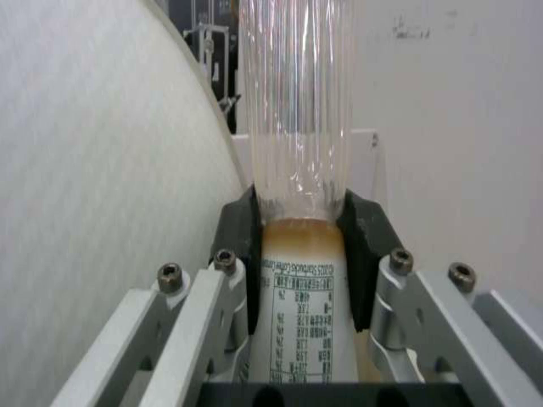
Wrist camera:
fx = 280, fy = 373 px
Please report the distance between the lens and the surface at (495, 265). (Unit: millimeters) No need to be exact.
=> 670 millimeters.
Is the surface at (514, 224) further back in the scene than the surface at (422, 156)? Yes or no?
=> No.
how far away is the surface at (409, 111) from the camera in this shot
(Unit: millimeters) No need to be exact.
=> 831 millimeters.
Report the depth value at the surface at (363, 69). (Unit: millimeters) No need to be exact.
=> 969 millimeters.
